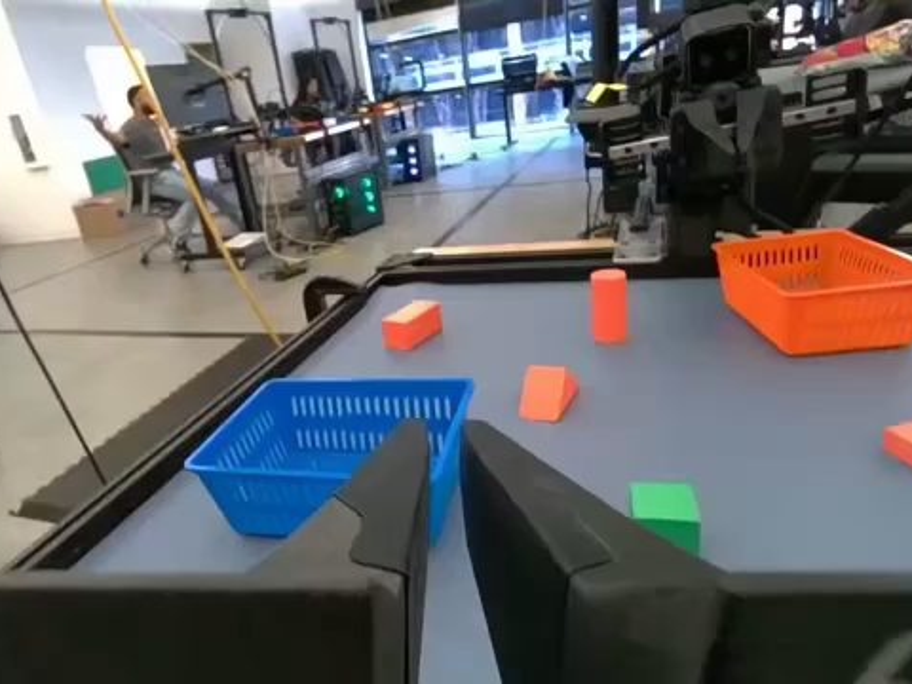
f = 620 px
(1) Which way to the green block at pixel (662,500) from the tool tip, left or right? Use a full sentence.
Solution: Compared with the jaws, the green block at pixel (662,500) is off to the right.
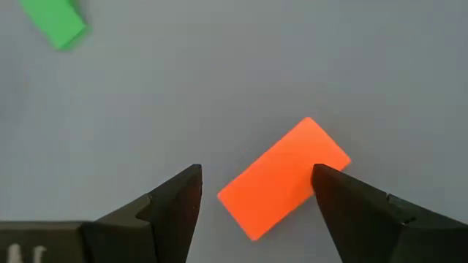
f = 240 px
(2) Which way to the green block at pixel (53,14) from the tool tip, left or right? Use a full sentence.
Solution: Compared with the jaws, the green block at pixel (53,14) is off to the left.
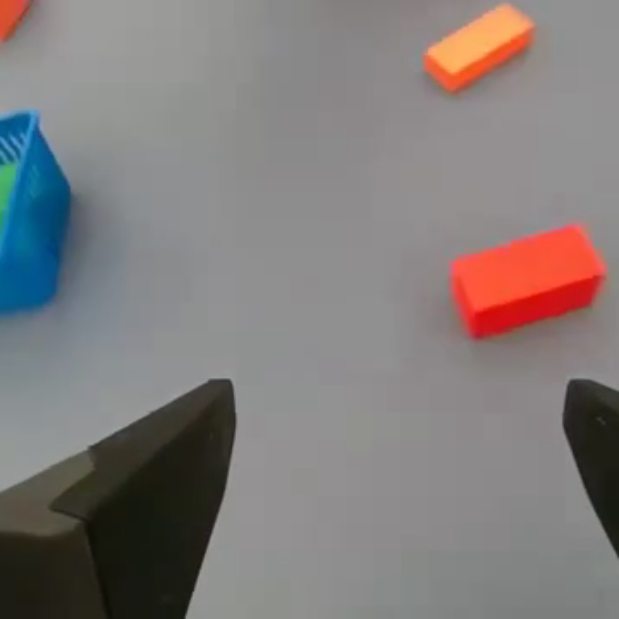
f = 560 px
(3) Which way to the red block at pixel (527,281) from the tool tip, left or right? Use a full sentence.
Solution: Compared with the jaws, the red block at pixel (527,281) is off to the right.
